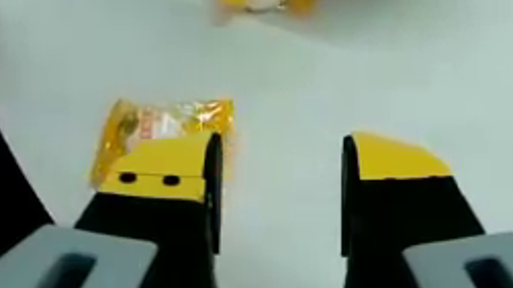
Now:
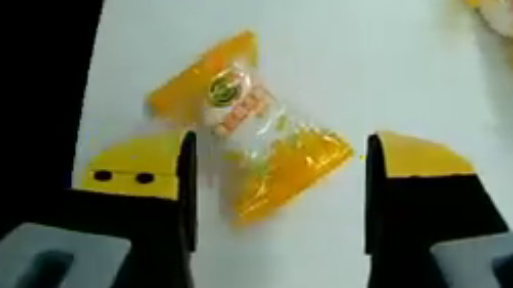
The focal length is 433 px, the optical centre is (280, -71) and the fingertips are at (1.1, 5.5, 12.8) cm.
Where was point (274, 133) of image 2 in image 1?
[177, 121]
